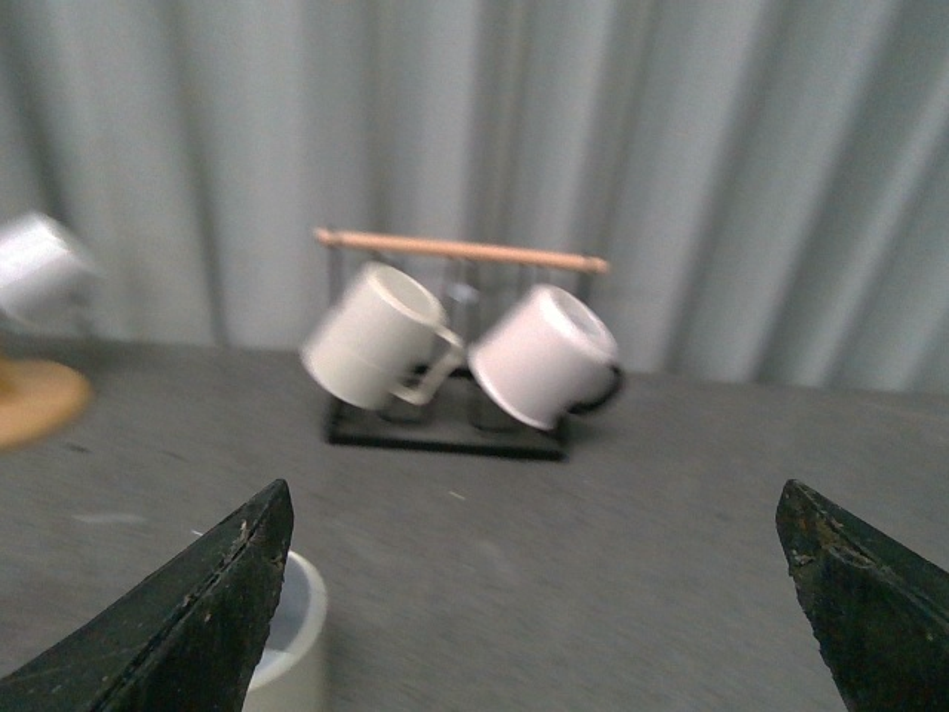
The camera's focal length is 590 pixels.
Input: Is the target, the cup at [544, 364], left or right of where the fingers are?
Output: right
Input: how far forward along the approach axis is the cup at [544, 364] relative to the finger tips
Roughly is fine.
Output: 324 mm
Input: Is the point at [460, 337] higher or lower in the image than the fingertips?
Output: higher
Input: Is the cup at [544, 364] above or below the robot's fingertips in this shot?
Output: above
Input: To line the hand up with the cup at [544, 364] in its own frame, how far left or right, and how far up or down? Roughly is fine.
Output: right: 45 mm / down: 162 mm
